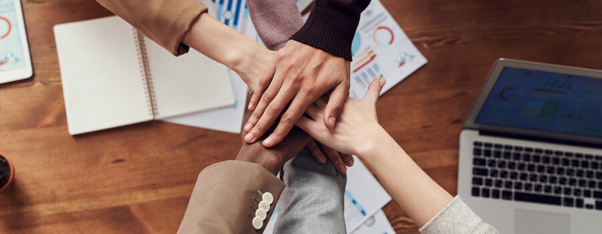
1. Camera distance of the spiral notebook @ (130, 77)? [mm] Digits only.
855
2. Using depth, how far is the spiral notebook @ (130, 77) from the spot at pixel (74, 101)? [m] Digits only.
0.099
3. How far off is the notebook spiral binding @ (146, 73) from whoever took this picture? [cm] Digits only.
86.0
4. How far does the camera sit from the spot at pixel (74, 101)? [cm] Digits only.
84.6
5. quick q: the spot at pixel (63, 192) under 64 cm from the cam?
no
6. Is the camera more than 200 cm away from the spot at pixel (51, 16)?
no
